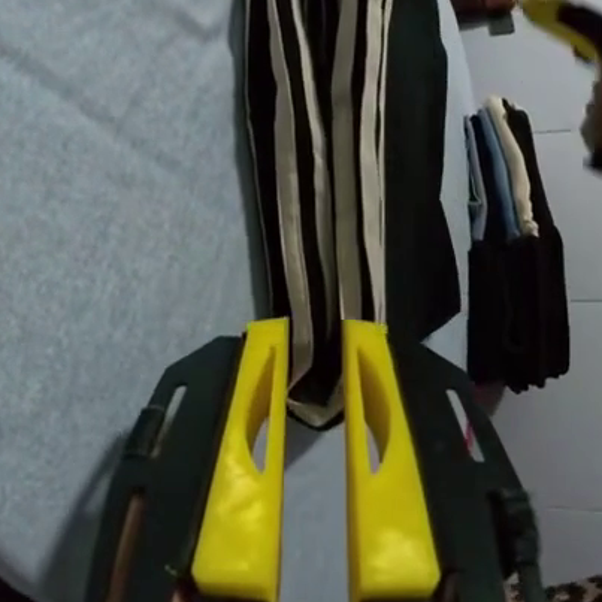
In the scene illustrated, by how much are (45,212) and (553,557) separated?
1.338 metres

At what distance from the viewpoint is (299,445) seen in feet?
0.845

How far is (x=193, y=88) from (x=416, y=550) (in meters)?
0.206

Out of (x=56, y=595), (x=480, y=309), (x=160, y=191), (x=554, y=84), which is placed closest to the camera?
(x=56, y=595)

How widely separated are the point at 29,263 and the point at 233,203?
0.113m

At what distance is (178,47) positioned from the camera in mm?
179

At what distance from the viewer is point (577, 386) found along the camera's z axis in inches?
39.10

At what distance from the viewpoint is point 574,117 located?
111.4 cm

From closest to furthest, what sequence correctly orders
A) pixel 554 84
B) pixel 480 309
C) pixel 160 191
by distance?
pixel 160 191
pixel 480 309
pixel 554 84

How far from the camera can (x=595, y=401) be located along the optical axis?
3.140 feet

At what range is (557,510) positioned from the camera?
37.09 inches

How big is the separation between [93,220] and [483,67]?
1.584m

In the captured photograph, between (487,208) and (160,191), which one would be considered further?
(487,208)

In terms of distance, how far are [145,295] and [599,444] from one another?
121.6 centimetres

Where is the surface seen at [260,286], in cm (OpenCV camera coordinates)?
(-2.2, -0.8, 23.2)

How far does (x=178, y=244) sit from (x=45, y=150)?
71 mm

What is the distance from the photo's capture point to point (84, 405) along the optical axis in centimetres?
14.0

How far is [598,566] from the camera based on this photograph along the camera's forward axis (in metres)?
0.833

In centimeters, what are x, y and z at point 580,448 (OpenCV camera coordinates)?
(76.4, 39.1, 95.2)

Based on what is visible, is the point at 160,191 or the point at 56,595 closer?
the point at 56,595

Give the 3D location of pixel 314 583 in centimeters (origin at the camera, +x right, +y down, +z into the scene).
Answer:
(0.8, 20.0, 25.9)

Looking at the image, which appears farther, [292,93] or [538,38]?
[538,38]

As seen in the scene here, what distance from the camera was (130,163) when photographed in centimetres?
16.1
